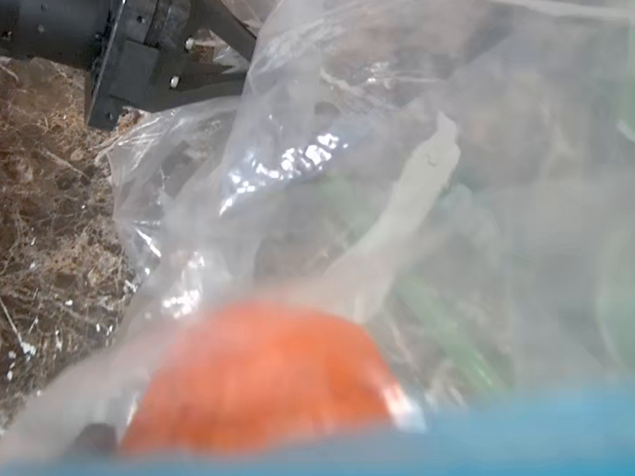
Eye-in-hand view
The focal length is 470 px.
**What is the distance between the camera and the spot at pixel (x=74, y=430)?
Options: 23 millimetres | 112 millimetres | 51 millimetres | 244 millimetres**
244 millimetres

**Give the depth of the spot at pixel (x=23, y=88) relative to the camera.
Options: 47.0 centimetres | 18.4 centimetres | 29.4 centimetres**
29.4 centimetres

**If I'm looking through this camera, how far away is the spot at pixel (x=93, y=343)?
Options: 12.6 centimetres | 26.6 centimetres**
26.6 centimetres

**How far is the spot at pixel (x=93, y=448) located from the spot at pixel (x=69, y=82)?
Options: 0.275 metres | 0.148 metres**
0.275 metres

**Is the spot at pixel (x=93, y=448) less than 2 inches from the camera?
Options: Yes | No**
No

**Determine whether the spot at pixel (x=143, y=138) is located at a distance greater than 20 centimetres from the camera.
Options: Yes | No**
Yes

